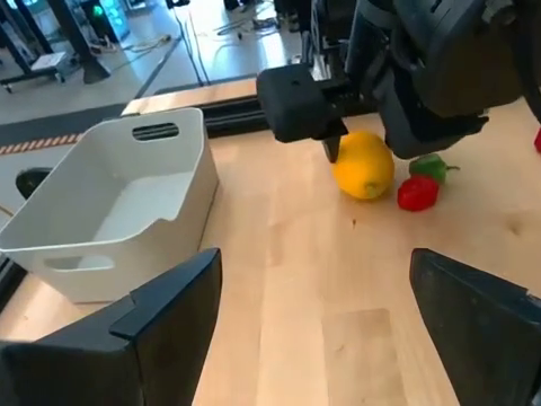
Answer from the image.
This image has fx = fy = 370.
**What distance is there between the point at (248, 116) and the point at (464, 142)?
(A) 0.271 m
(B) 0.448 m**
A

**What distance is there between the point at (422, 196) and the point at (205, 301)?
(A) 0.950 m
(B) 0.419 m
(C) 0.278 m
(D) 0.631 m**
C

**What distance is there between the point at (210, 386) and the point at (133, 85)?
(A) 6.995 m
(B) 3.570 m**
B

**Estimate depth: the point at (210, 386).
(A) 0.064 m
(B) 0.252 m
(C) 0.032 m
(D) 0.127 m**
B

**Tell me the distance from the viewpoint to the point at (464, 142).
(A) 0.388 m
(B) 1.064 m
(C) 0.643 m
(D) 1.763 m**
A

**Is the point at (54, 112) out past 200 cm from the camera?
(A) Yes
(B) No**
A

